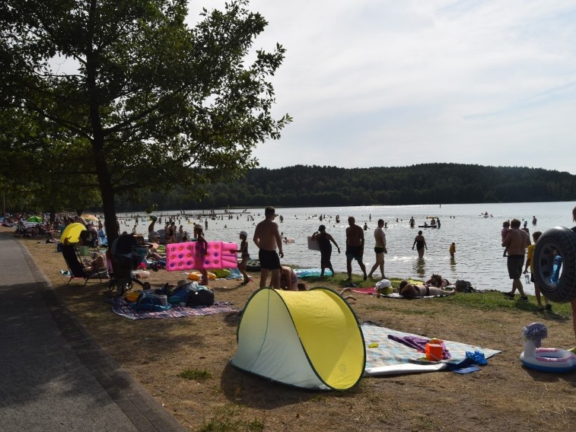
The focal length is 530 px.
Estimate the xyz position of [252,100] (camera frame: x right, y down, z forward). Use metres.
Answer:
(-0.84, -2.73, 12.37)

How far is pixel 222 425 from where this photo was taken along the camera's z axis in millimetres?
4178

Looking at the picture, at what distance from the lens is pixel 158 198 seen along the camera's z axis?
18.3m

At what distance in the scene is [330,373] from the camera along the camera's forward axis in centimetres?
523

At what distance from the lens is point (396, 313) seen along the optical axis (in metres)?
9.57

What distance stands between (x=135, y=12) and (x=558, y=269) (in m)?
10.2

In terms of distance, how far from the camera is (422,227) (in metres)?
67.6

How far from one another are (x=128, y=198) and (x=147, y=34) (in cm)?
443

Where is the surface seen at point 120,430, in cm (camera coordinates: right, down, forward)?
(-129, 165, 408)

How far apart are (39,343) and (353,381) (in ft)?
13.9

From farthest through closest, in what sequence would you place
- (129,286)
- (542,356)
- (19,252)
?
(19,252) > (129,286) > (542,356)

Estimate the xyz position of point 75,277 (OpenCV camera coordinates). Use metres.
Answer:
(-5.50, 1.61, 13.72)

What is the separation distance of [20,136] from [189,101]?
4180 mm

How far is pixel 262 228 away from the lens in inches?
397

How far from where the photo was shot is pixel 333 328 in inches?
220

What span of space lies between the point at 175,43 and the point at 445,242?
3417 centimetres

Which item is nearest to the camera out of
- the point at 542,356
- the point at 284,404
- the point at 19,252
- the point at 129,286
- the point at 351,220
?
the point at 284,404

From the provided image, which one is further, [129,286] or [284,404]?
[129,286]

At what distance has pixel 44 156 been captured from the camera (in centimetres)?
1243

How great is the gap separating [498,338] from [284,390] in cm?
392

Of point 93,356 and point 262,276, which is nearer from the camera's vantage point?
point 93,356

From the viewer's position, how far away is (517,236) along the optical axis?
11860 mm

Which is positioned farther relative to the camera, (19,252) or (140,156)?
(19,252)
